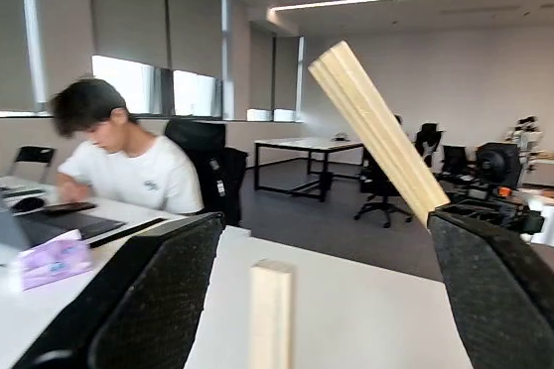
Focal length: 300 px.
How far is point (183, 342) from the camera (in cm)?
7.2
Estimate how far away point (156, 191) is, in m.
1.013
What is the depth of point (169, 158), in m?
1.024
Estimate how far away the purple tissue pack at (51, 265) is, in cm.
58.5
